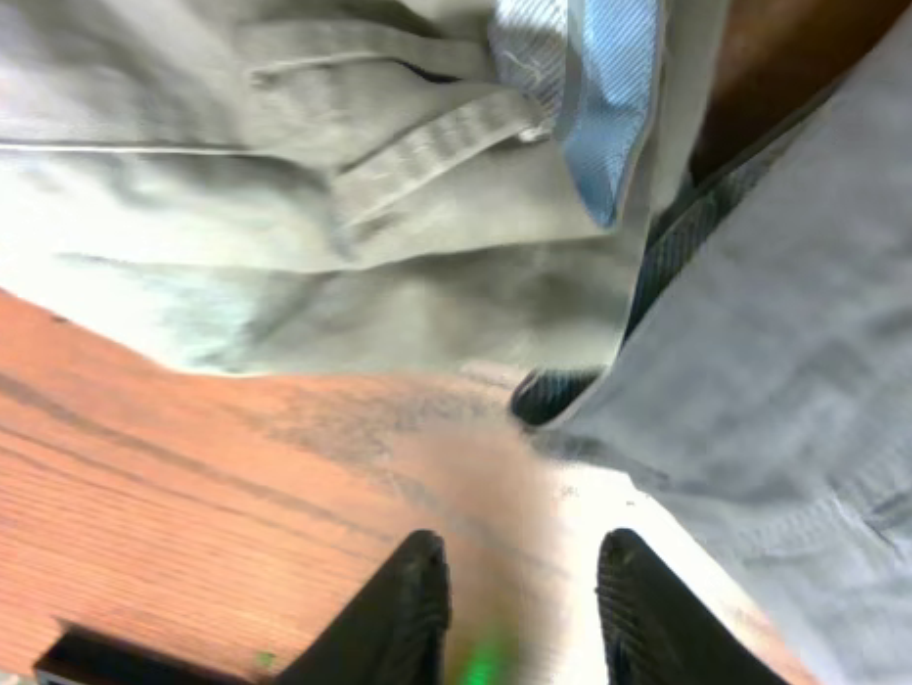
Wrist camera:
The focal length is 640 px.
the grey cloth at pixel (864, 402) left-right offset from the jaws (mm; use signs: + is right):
94
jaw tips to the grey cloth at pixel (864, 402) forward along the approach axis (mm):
77
